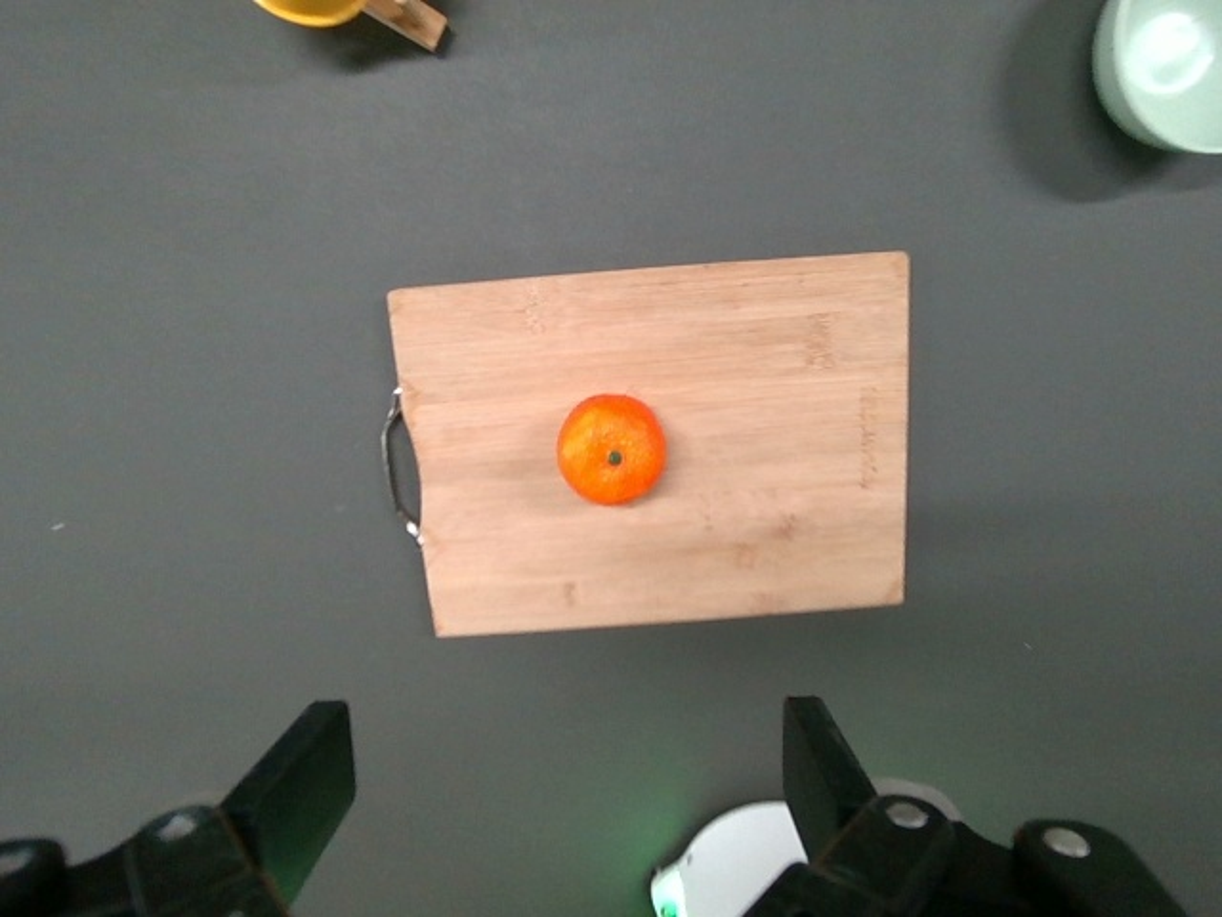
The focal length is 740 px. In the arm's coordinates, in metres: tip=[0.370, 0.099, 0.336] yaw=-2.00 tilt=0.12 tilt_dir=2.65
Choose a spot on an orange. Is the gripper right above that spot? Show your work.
Orange: at (608, 444)
Spot straight below the gripper: (602, 475)
Error right in the image ≈ 0.003 m
Error up in the image ≈ 0.019 m
Image right, in the arm's axes = (cos(yaw), sin(yaw)) = (cos(-2.00), sin(-2.00)) = (-0.416, -0.909)
Image up, in the arm's axes = (-sin(yaw), cos(yaw)) = (0.909, -0.416)
Move = error right · image right + error up · image up = 0.003 · (-0.416, -0.909) + 0.019 · (0.909, -0.416) = (0.016, -0.011) m
Target = tip + move = (0.370, 0.099) + (0.016, -0.011) = (0.386, 0.088) m
Length of the move = √(0.016² + (-0.011)²) = 0.019 m
Lined up (within 0.02 m)? 0.019 < 0.02, so yes
